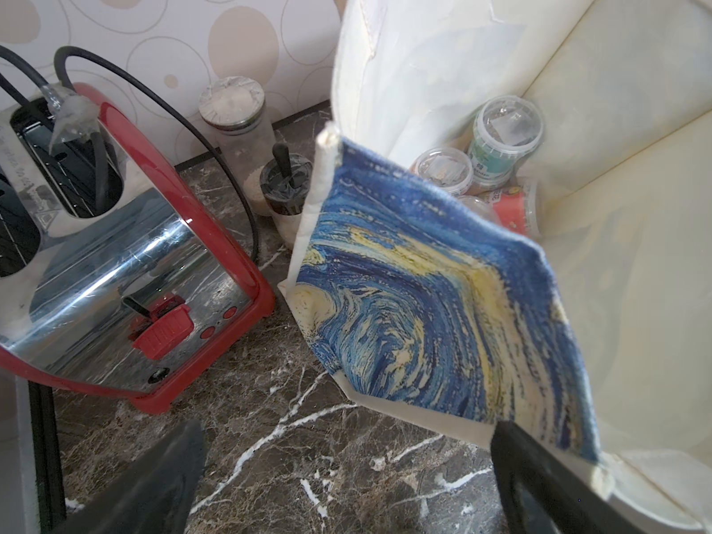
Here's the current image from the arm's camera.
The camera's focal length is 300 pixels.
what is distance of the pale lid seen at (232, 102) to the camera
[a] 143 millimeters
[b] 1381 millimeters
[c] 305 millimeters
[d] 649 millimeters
[c] 305 millimeters
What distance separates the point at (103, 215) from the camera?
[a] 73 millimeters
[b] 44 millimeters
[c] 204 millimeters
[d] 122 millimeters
[c] 204 millimeters
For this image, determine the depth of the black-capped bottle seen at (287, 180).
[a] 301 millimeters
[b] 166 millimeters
[a] 301 millimeters
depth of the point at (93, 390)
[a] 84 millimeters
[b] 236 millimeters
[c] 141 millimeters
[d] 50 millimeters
[b] 236 millimeters
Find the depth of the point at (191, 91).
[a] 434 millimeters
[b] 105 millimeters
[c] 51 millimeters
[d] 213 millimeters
[a] 434 millimeters
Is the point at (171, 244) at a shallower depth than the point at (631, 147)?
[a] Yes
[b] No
[a] Yes
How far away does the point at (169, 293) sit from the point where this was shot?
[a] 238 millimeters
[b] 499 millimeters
[a] 238 millimeters
